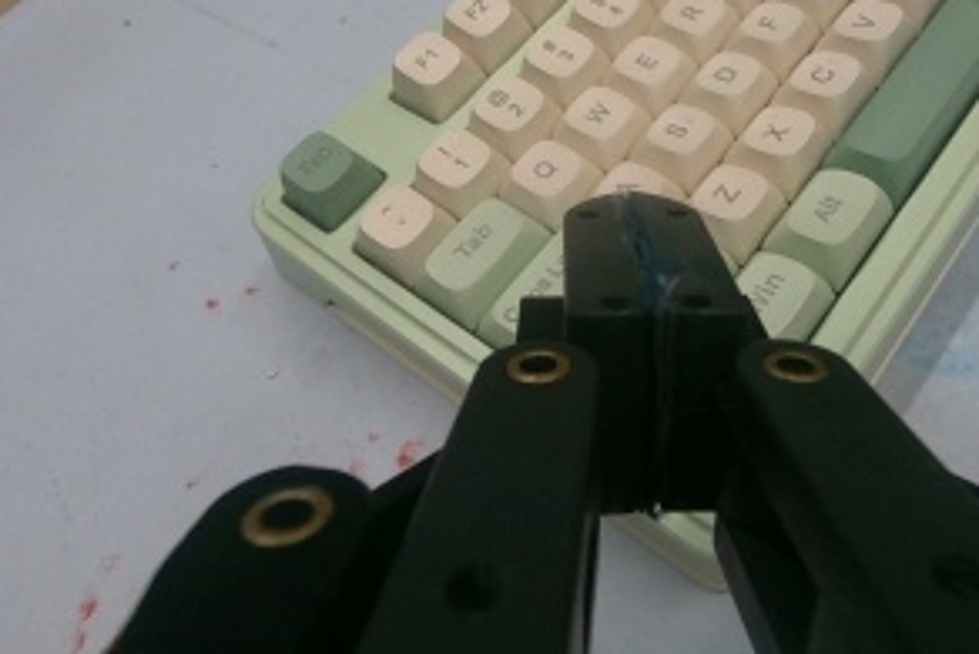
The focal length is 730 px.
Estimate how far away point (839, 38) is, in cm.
16.4
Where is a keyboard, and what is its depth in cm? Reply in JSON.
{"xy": [786, 62], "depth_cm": 16.7}
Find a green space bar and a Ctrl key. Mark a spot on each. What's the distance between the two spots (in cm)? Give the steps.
Green space bar: at (896, 135), depth ≈ 14.9 cm
Ctrl key: at (333, 179), depth ≈ 16.5 cm
Offset in the image plane ≈ 12.1 cm
Depth offset = 16.5 - 14.9 = 1.6 cm
Distance = √(offset in the image plane² + depth offset²) = √(12.1² + 1.6²) = 12.2 cm
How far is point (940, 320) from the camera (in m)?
0.156
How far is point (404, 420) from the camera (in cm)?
17.2
